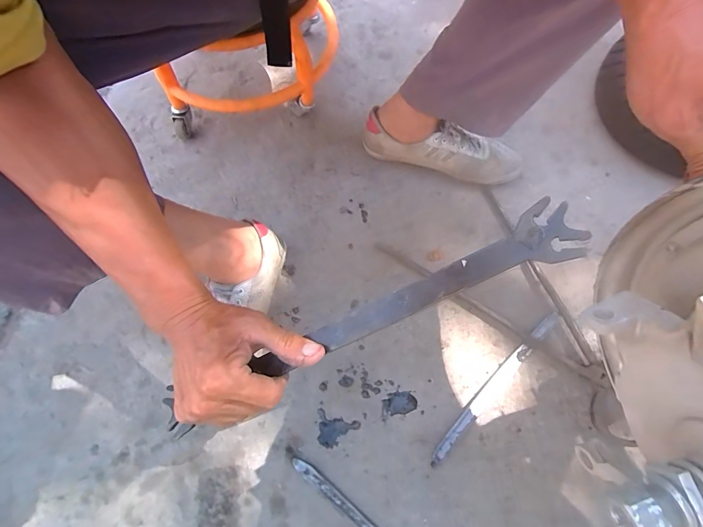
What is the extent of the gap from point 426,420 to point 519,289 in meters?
0.25

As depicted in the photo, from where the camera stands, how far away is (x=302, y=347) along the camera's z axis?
11.43 inches

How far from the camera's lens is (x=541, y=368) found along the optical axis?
519 millimetres

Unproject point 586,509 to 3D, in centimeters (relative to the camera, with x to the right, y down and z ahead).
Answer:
(29.6, 30.9, 45.4)

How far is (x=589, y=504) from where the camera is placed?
45.5 cm

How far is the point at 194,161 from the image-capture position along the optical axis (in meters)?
0.67

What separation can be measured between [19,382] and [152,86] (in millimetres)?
582

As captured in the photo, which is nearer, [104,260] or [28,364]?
[104,260]

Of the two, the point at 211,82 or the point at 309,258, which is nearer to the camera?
the point at 309,258

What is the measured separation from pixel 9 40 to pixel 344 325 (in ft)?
0.98

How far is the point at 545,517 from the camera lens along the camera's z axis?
17.86 inches

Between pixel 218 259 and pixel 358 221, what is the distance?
0.25 metres

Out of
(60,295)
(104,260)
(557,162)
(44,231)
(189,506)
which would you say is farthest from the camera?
(557,162)

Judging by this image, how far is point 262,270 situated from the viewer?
1.690ft

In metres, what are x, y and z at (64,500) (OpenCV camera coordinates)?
(-0.362, 0.299, 0.456)

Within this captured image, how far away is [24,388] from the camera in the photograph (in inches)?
19.76

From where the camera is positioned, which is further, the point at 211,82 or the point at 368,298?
the point at 211,82

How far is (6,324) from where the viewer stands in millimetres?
547

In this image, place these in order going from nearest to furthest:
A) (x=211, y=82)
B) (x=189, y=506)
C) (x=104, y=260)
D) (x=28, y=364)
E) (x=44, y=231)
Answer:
(x=104, y=260) → (x=44, y=231) → (x=189, y=506) → (x=28, y=364) → (x=211, y=82)

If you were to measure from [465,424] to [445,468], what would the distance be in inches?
2.42

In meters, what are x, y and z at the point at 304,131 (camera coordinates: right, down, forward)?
(-0.088, -0.248, 0.679)

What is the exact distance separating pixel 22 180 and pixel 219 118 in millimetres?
464

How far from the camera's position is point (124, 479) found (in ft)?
1.54
